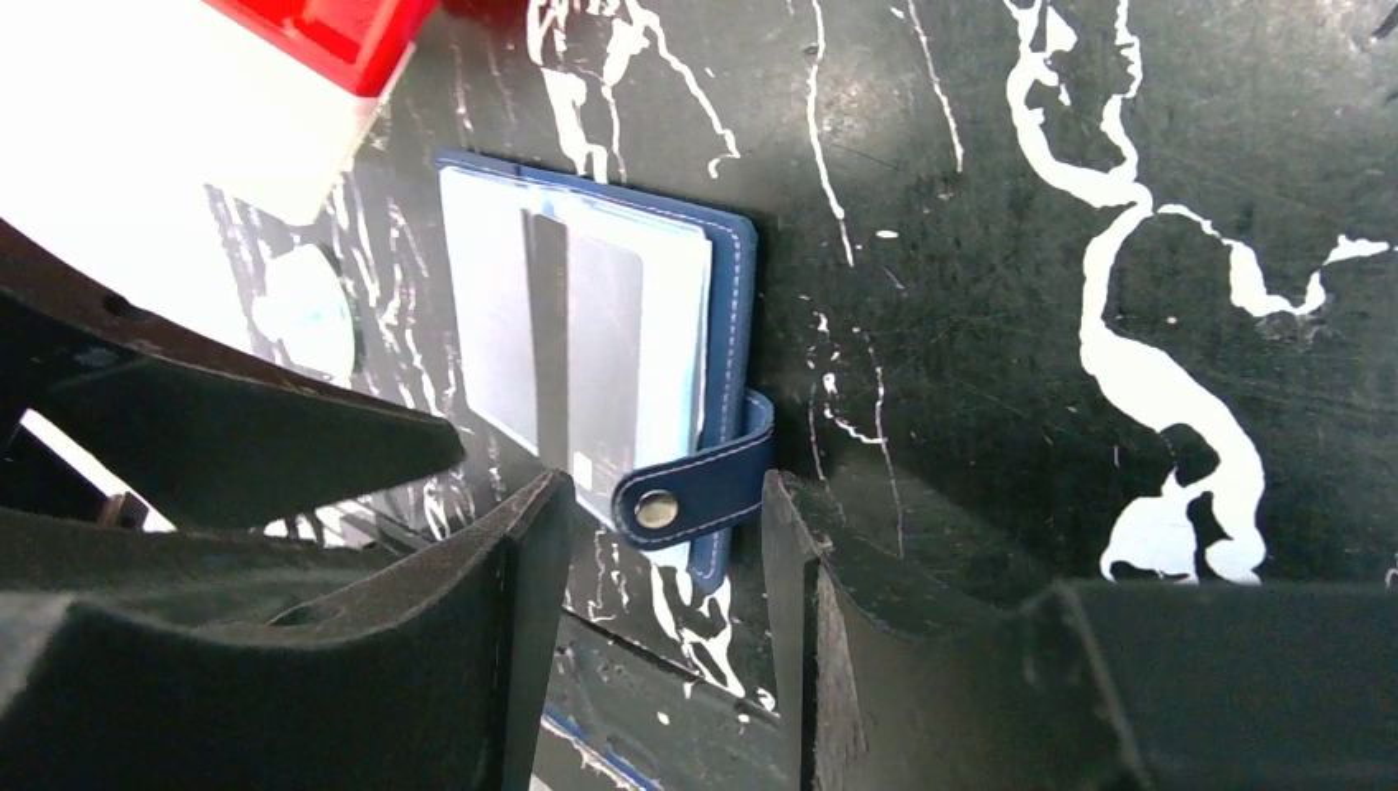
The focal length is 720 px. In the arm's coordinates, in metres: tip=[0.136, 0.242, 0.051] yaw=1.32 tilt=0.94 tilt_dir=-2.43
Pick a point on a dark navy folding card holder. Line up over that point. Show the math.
Dark navy folding card holder: at (681, 501)
Going straight down, the gripper lands at: (734, 456)
Error right in the image ≈ -0.006 m
Error up in the image ≈ -0.010 m
Image right, in the arm's axes = (cos(yaw), sin(yaw)) = (cos(1.32), sin(1.32)) = (0.248, 0.969)
Image up, in the arm's axes = (-sin(yaw), cos(yaw)) = (-0.969, 0.248)
Move = error right × image right + error up × image up = -0.006 × (0.248, 0.969) + (-0.010) × (-0.969, 0.248) = (0.008, -0.008) m
New position = tip + move = (0.136, 0.242) + (0.008, -0.008) = (0.144, 0.234) m
Length of the move = √(0.008² + (-0.008)²) = 0.011 m
Lined up to begin with (within 0.02 m)? 0.011 < 0.02, so yes
